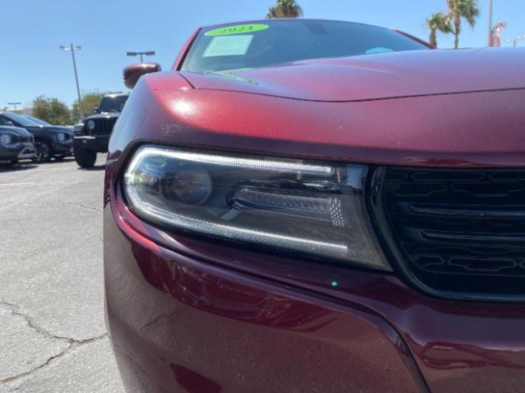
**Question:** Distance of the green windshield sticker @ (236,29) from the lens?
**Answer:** 402.8 centimeters

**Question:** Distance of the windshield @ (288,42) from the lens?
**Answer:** 386.3 centimeters

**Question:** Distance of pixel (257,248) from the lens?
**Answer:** 224.9 centimeters

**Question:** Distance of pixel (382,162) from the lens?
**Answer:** 219.5 centimeters

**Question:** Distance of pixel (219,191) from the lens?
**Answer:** 230.7 centimeters

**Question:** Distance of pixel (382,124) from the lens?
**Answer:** 223.8 centimeters

